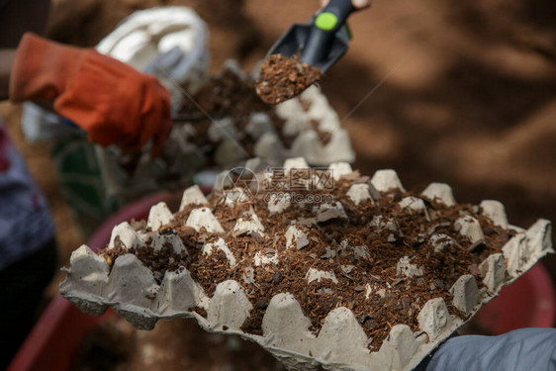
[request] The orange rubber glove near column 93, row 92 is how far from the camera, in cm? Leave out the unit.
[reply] 80.4
